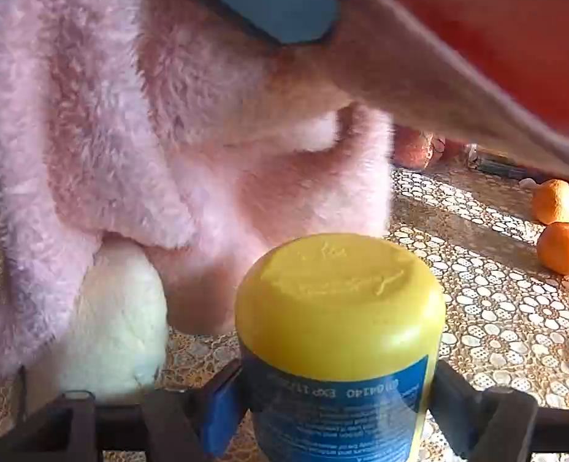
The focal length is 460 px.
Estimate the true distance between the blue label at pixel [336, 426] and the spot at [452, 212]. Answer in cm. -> 38.6
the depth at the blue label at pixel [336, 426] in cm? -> 9.9
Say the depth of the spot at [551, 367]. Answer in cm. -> 23.9
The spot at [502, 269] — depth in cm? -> 34.5
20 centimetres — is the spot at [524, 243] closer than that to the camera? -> no
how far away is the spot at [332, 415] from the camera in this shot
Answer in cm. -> 9.8
